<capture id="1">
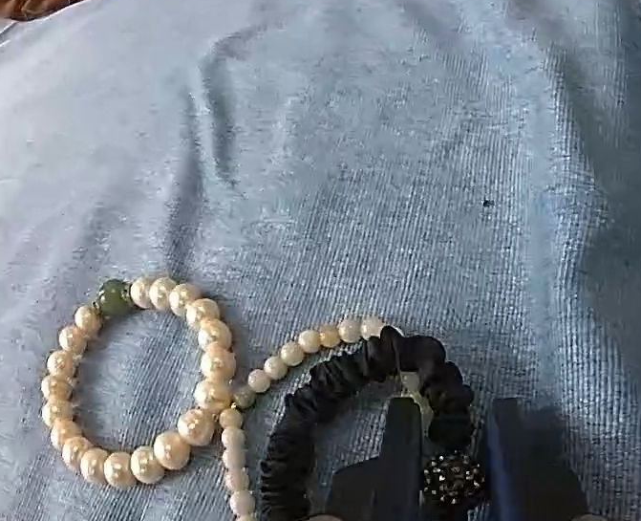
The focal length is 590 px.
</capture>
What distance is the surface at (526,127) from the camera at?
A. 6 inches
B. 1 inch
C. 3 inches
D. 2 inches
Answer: A.
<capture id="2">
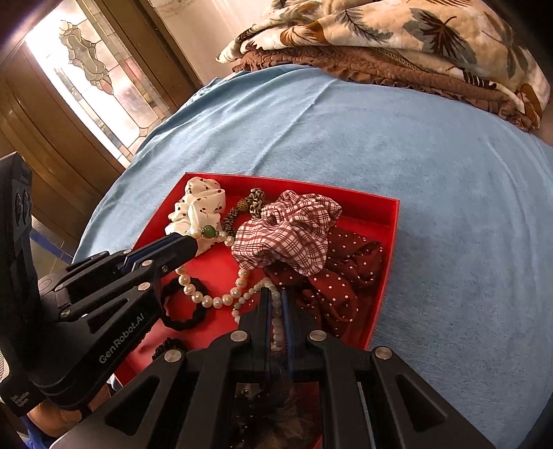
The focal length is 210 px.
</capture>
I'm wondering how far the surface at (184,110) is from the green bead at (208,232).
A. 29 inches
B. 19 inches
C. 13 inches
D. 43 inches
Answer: B.
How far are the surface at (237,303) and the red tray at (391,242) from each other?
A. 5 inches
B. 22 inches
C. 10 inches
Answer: A.
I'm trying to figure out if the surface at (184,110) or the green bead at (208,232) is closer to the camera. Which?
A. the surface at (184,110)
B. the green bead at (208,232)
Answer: B.
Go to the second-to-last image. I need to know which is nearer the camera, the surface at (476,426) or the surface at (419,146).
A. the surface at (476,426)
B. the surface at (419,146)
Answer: A.
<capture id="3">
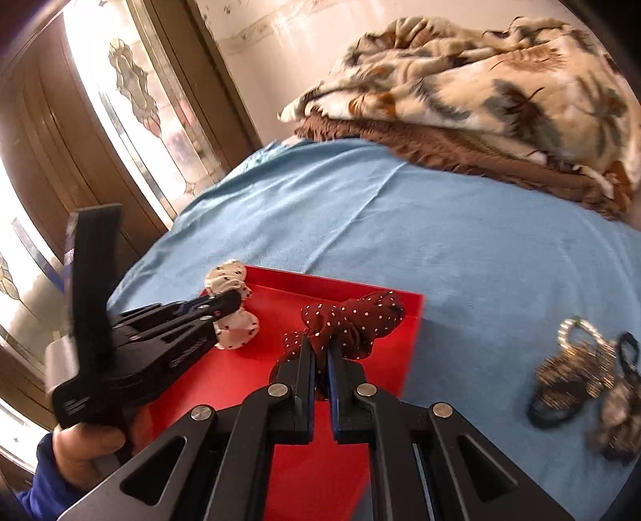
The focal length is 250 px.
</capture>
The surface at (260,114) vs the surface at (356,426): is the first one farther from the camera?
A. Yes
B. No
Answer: A.
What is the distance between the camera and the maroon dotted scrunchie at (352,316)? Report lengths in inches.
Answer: 5 inches
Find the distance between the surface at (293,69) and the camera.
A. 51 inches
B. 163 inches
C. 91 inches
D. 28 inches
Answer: D.
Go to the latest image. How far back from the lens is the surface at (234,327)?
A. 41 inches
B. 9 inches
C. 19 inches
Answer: B.
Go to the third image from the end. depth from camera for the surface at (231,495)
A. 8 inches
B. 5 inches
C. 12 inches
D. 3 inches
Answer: B.
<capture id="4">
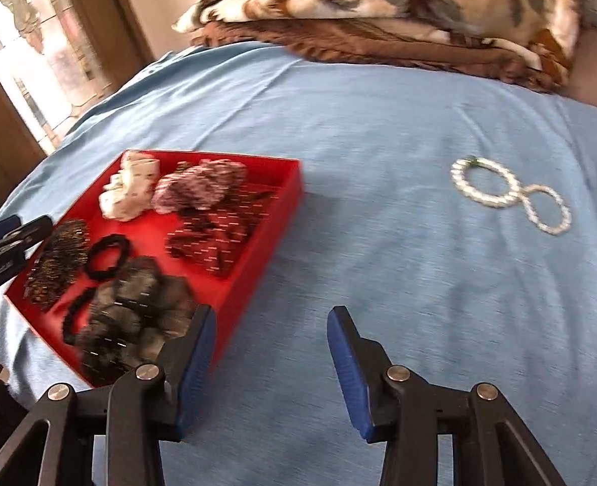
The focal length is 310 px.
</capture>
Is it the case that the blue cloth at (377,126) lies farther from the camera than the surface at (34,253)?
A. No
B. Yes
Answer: B.
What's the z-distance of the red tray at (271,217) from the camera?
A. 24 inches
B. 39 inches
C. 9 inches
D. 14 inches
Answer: C.
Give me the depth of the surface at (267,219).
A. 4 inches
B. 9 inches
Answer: B.
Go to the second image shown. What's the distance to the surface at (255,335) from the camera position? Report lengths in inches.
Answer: 3 inches
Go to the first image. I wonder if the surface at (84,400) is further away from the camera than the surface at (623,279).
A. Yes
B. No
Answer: A.
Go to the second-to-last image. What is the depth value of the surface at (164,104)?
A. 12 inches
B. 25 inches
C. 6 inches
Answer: B.
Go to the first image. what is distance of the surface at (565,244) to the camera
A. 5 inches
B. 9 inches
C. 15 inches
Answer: A.
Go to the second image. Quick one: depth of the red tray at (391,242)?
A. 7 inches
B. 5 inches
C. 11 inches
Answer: B.
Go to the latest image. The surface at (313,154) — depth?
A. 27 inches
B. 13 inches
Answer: B.
